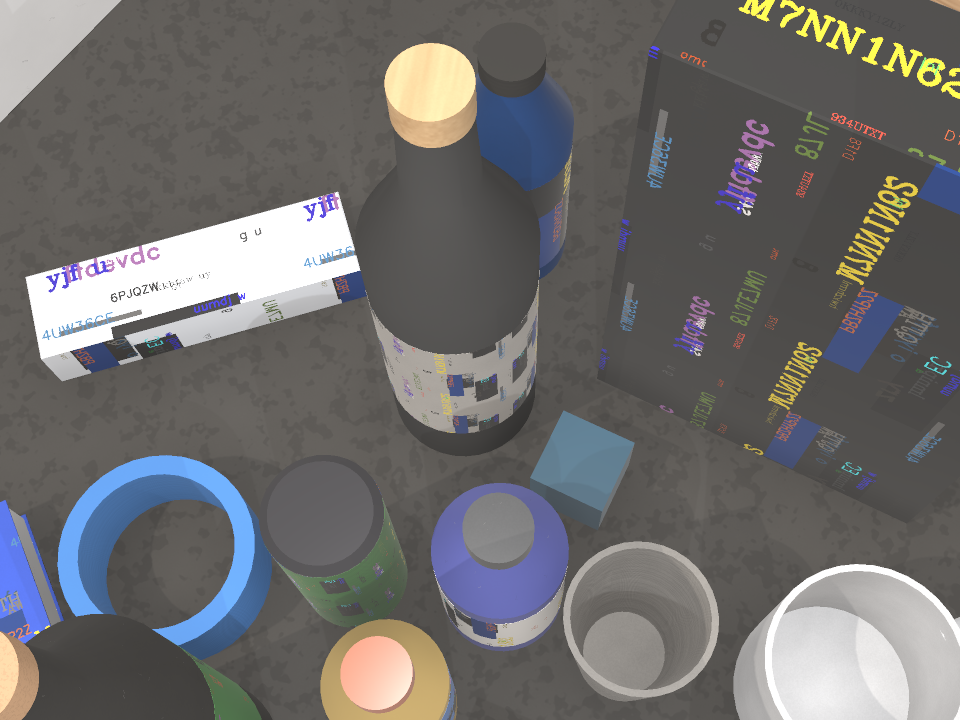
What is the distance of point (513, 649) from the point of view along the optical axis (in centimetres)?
66.7

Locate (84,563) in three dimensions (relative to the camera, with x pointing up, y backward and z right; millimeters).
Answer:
(-100, -653, -193)

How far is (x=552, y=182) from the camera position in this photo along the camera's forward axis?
0.643 meters

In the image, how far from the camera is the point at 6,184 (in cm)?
77.2

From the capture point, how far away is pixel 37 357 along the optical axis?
733 millimetres

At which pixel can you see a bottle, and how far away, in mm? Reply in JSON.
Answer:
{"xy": [387, 675], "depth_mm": 550}

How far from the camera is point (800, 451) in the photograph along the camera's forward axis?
0.669 meters

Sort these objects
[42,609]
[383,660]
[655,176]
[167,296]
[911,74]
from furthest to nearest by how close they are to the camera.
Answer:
[167,296]
[42,609]
[383,660]
[655,176]
[911,74]

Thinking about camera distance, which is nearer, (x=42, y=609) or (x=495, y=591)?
(x=495, y=591)

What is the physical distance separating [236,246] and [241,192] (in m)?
0.063

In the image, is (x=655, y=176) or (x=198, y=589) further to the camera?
(x=198, y=589)

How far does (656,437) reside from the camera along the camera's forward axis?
27.83 inches

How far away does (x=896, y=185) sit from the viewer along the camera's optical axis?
42.9 centimetres

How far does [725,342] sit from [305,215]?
0.812 ft

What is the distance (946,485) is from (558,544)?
0.612ft

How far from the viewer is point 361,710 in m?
0.562

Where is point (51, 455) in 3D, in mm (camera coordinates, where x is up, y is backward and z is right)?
(-51, -713, -229)

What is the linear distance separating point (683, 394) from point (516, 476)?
9.8cm
